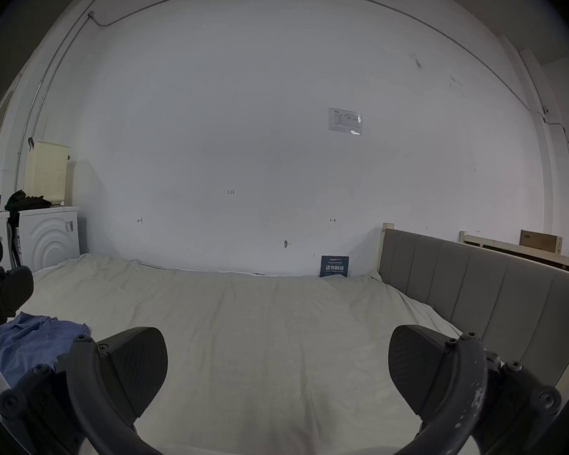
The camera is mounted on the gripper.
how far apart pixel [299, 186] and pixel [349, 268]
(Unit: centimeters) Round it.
Best guess: 60cm.
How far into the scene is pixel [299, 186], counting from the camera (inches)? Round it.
Somewhere near 45in.
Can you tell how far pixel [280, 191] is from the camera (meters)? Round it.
Its depth is about 1.15m.
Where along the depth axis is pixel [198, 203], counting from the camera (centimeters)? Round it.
Depth: 112cm.
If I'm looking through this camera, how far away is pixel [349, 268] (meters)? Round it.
1.21m.
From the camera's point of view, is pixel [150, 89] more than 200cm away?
No.
